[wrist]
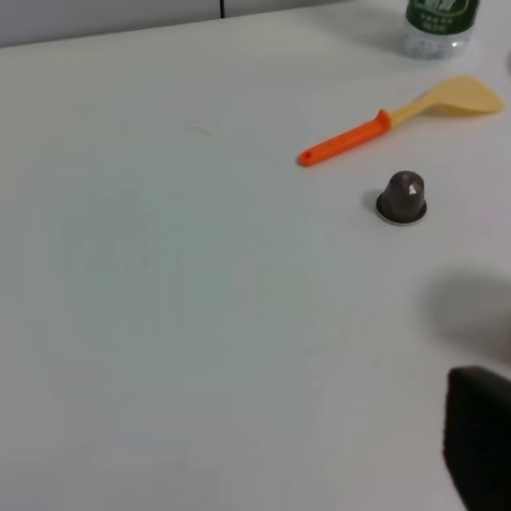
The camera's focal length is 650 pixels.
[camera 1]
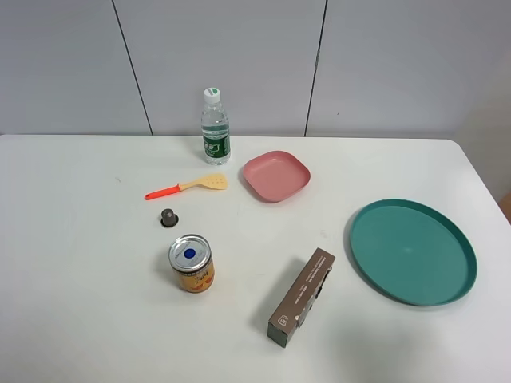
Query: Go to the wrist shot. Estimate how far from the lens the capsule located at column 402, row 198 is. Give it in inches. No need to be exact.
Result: 18
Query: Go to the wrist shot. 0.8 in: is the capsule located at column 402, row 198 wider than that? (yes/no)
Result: Yes.
